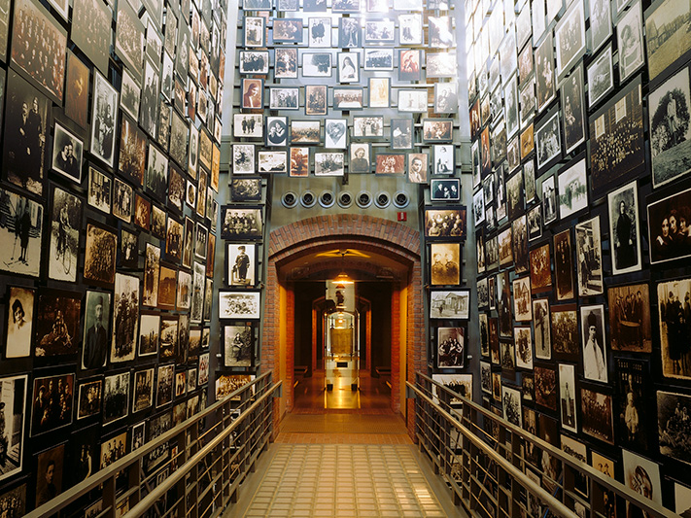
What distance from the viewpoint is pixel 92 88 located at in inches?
136

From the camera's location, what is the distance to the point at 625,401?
10.9ft

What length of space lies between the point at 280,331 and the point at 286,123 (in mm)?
3644

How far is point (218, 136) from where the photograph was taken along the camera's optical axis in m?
6.93

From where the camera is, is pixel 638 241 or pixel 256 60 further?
pixel 256 60

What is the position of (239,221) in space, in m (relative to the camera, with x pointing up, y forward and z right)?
(0.58, 7.98, -1.63)

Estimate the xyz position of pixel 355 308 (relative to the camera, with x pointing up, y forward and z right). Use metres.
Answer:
(-1.70, 17.61, 0.34)

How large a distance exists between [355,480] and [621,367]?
3399 mm

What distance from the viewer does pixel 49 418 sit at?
299 cm

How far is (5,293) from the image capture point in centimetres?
259

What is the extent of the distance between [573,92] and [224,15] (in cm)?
514

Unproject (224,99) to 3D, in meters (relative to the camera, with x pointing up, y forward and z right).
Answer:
(2.56, 8.31, -1.94)

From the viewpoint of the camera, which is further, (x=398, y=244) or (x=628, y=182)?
(x=398, y=244)

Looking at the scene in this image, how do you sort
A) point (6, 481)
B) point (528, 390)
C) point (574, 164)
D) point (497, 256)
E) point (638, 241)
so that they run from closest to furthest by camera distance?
point (6, 481)
point (638, 241)
point (574, 164)
point (528, 390)
point (497, 256)

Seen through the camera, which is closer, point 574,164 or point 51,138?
point 51,138

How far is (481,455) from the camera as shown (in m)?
7.05

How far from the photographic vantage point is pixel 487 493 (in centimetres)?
377

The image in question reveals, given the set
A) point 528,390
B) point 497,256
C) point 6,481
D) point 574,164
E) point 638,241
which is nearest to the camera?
point 6,481

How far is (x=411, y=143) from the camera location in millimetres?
7927

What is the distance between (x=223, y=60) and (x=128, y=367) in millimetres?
4798

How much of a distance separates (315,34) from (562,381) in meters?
6.31

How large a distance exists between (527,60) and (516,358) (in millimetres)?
3125

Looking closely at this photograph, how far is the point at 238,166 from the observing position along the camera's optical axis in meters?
7.91
